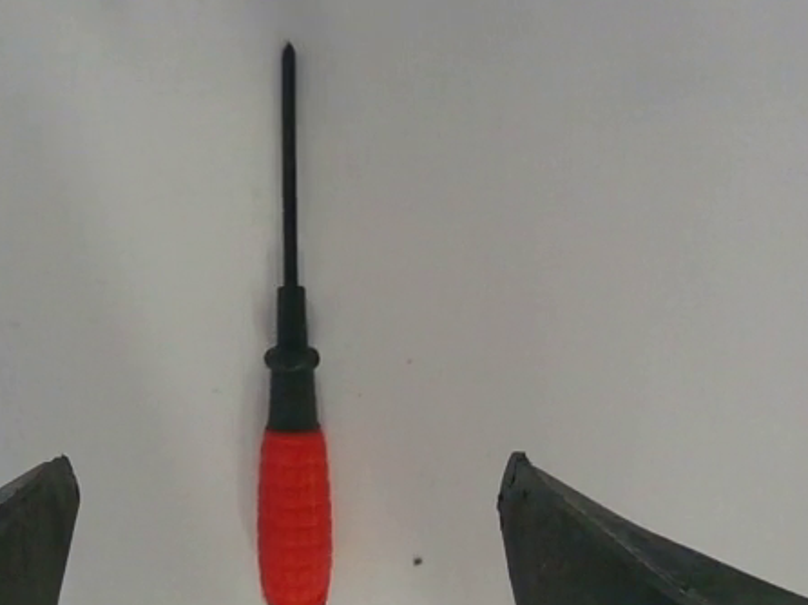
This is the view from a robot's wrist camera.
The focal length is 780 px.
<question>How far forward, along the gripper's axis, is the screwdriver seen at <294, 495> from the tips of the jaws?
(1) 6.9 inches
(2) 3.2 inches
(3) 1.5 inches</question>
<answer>3</answer>
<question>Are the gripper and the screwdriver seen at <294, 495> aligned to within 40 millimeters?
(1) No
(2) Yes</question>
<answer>1</answer>
